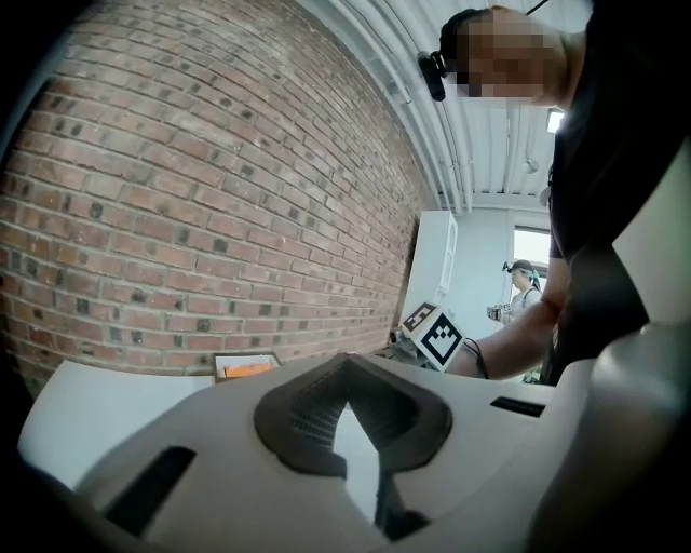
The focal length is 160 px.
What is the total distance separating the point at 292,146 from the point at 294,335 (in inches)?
28.96

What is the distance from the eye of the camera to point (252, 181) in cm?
42.7

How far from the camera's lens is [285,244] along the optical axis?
55.4cm

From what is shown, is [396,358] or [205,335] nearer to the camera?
[396,358]

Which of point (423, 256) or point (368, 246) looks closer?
point (368, 246)

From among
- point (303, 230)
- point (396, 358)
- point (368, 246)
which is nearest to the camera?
point (396, 358)

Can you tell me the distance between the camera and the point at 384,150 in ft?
3.050

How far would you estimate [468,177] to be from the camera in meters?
1.387

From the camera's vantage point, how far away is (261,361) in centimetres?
41.9

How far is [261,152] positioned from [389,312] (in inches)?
50.80

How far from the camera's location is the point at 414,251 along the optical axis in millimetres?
1523

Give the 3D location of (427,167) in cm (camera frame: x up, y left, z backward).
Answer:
(120.2, -94.1, -155.6)

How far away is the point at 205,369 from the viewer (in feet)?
1.244

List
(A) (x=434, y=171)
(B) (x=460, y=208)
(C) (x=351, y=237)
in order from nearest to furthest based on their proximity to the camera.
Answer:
(C) (x=351, y=237), (A) (x=434, y=171), (B) (x=460, y=208)

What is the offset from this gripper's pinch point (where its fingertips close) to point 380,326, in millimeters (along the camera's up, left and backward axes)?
(-367, -273, -1109)

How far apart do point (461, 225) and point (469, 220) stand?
5.71 inches

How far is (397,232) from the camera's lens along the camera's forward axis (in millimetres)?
1201

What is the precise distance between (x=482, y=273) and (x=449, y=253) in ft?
3.982

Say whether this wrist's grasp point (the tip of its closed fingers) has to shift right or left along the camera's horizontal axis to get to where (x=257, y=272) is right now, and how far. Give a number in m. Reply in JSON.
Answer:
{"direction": "left", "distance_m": 0.291}

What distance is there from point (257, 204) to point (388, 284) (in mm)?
1003

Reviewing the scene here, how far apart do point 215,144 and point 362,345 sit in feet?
4.042

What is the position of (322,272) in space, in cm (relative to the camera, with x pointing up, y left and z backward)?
(0.1, 9.7, -70.2)

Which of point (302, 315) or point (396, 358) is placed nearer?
point (396, 358)

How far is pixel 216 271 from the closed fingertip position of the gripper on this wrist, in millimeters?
476

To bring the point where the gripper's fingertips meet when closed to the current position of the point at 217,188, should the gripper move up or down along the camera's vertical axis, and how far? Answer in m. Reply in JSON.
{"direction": "up", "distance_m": 0.291}

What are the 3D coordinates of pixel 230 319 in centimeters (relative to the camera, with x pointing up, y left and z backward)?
(-14.6, 35.9, -44.2)

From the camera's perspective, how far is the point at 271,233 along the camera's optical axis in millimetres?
508
